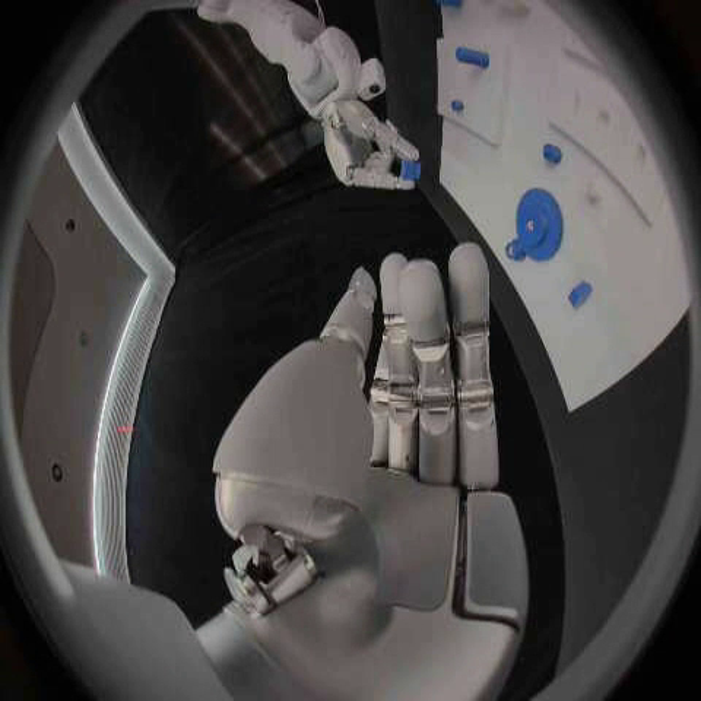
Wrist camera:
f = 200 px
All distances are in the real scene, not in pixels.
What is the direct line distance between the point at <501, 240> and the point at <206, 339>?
98 centimetres
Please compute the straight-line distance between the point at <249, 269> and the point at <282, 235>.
23 centimetres
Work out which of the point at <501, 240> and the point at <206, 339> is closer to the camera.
the point at <501, 240>
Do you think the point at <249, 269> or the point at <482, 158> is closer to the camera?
the point at <482, 158>
